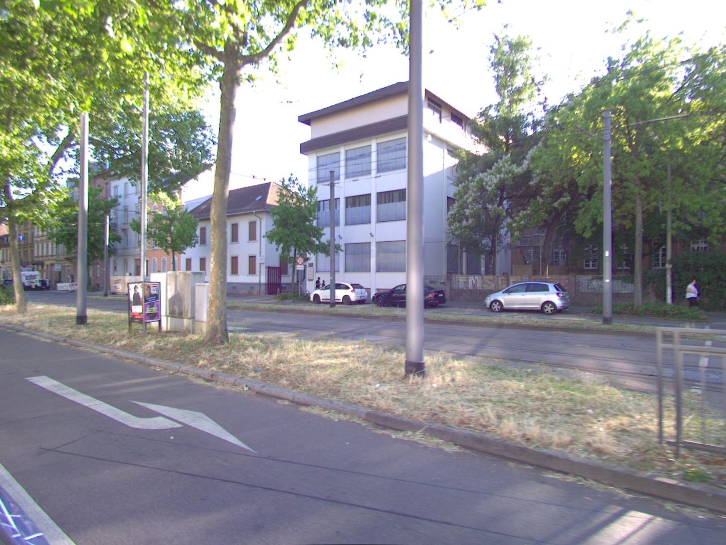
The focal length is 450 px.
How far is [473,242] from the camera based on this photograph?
30.5 meters

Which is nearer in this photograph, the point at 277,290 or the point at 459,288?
the point at 459,288

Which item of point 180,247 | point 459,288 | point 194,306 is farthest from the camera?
point 180,247

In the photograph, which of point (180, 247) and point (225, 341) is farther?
point (180, 247)

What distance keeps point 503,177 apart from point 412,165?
22.4 meters

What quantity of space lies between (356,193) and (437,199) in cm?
634

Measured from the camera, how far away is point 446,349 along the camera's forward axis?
34.2ft

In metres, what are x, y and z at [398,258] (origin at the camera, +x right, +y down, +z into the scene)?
(2.62, -1.04, 33.56)

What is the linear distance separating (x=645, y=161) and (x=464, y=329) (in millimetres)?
11157

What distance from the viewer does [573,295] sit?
26.2m

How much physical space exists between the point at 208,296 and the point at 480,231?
24530 mm

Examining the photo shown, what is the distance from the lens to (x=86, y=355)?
8752 millimetres

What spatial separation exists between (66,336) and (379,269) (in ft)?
83.1

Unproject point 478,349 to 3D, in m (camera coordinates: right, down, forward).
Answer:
(2.63, 1.71, 10.34)

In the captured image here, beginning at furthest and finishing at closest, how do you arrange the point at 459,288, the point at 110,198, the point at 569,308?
the point at 110,198, the point at 459,288, the point at 569,308

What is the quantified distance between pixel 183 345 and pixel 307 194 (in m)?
26.0

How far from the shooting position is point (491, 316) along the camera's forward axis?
51.7ft

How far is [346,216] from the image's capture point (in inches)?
1447

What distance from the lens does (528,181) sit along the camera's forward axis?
30.0 meters

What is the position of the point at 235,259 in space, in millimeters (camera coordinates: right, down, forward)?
(-12809, -1244, 45229)

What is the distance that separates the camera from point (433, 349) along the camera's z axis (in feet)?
34.6

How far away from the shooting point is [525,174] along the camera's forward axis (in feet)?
86.3

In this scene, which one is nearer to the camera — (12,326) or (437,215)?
(12,326)
